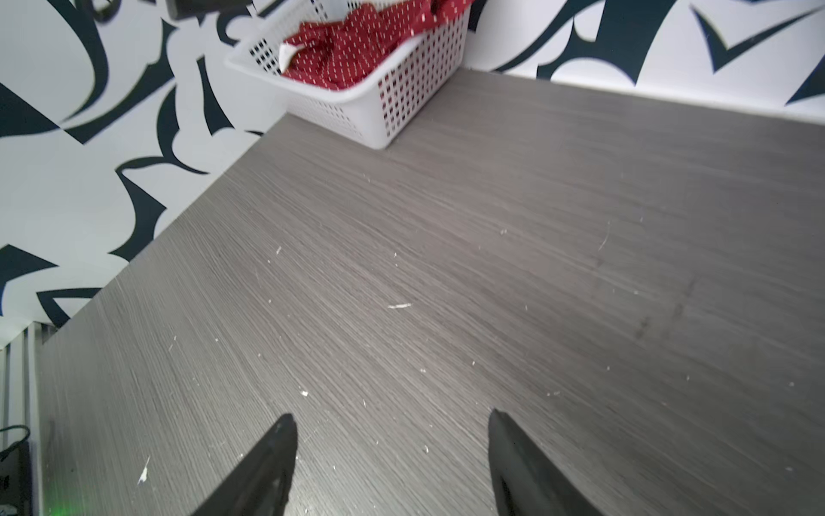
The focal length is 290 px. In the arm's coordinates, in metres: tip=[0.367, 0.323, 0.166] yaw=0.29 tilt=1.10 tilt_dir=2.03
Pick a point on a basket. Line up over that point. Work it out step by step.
Basket: at (371, 110)
Spot straight below the gripper: (456, 451)
Error right in the picture ≈ -0.046 m
Error up in the picture ≈ 0.309 m
Picture right, in the arm's axes = (cos(yaw), sin(yaw)) = (cos(0.29), sin(0.29)) = (0.958, 0.286)
Picture up, in the arm's axes = (-sin(yaw), cos(yaw)) = (-0.286, 0.958)
Move = error right · picture right + error up · picture up = -0.046 · (0.958, 0.286) + 0.309 · (-0.286, 0.958) = (-0.132, 0.283) m
Target = tip + move = (0.367, 0.323) + (-0.132, 0.283) = (0.235, 0.606) m
Length of the move = √((-0.132)² + 0.283²) = 0.312 m
Lined up already (within 0.02 m)? 0.312 ≥ 0.02, so no
